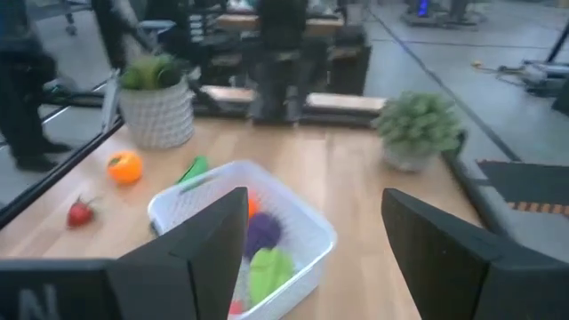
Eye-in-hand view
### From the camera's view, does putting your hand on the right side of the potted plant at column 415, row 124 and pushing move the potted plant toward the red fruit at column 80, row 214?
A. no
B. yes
B

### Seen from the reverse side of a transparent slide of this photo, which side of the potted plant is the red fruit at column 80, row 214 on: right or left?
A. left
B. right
B

